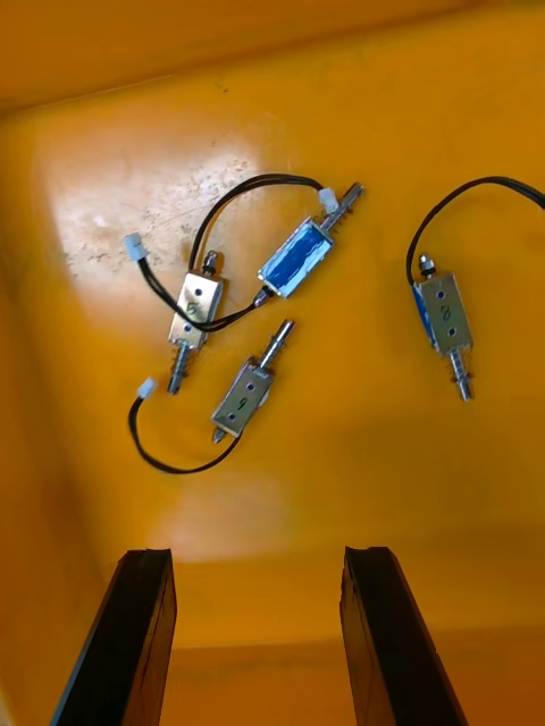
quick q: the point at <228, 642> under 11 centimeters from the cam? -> no
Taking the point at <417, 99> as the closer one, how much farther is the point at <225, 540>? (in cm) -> 5.0
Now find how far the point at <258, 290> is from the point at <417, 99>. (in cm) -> 9.5
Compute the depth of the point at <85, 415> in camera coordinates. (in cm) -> 20.9
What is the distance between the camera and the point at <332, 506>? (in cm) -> 20.8
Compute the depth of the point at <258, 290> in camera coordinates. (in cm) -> 18.8
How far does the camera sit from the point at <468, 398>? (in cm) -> 18.1
